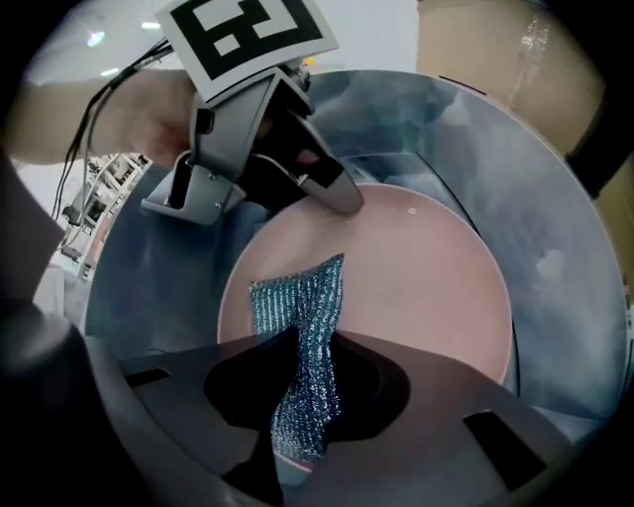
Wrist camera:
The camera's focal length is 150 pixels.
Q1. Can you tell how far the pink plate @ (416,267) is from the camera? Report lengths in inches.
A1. 5.0 in.

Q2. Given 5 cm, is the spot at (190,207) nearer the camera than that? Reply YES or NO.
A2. NO.

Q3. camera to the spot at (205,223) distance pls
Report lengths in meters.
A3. 0.097 m.

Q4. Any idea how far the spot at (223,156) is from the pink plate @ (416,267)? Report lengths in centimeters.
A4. 16.7 cm.

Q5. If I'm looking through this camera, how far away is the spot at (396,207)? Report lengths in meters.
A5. 0.134 m.

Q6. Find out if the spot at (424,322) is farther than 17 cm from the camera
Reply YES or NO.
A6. NO.

